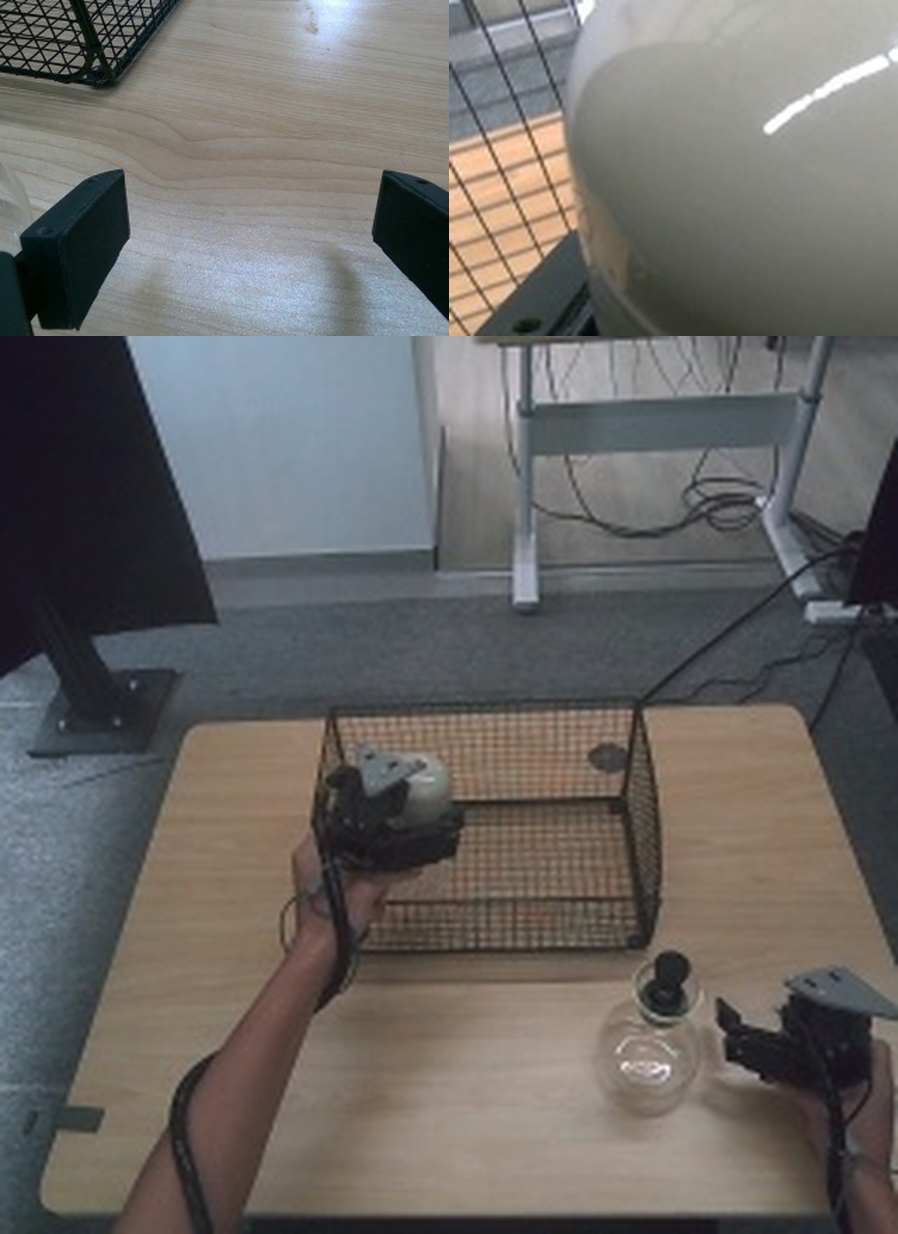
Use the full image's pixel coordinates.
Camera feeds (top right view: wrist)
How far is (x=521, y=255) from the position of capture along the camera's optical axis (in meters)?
0.335

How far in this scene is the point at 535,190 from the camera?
0.362 meters

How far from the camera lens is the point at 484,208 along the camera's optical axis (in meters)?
0.356

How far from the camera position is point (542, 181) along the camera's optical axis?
0.368m

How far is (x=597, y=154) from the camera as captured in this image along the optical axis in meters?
0.056

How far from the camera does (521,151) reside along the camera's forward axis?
1.276 feet

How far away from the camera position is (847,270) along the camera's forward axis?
0.044 m

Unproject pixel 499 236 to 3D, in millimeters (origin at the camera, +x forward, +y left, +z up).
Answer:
(346, 83, -34)

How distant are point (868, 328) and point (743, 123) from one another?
0.017 m

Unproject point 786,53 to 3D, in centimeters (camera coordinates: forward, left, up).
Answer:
(5.0, -0.9, 0.9)

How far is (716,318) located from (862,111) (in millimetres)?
19

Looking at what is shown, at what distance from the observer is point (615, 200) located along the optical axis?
5.5 cm

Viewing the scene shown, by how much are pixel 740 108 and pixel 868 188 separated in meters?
0.011

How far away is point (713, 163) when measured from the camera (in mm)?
49

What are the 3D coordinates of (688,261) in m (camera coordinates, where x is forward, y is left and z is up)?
(0.050, -0.001, -0.007)

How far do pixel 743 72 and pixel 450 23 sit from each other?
1.724 metres
